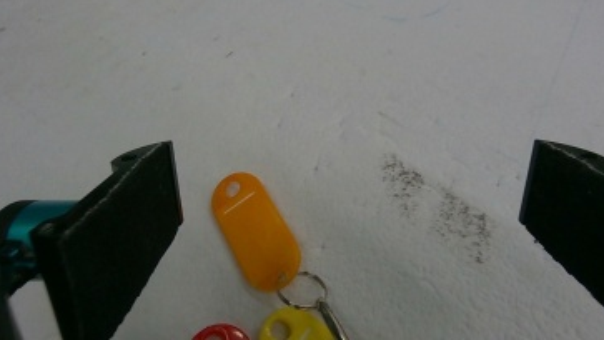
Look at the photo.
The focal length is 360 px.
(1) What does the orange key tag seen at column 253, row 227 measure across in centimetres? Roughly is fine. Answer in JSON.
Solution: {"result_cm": 2}
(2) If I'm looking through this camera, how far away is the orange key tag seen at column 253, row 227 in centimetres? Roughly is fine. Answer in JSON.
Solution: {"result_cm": 13}
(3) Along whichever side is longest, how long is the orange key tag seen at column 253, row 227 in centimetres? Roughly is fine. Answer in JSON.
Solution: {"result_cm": 5}
